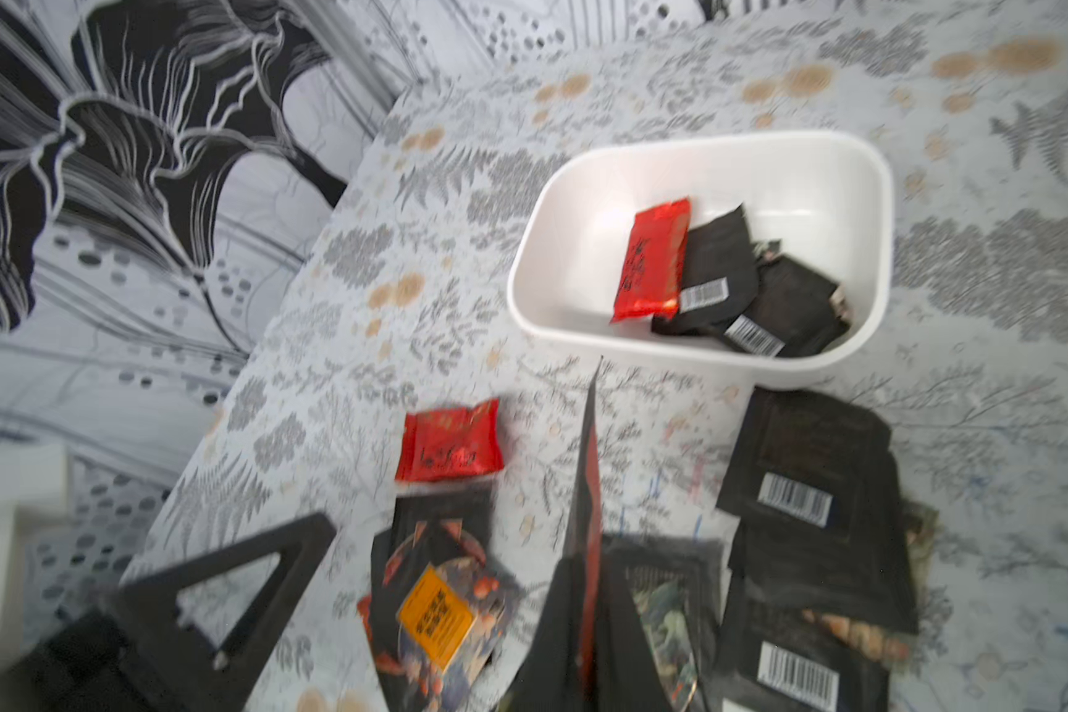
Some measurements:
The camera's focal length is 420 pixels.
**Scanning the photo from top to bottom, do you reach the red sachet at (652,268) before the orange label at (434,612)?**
Yes

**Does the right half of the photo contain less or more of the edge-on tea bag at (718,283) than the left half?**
More

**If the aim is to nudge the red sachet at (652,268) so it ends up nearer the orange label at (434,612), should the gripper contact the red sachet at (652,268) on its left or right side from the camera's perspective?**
Right

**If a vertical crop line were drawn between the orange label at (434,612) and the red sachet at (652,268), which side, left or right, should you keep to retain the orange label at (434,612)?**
Left

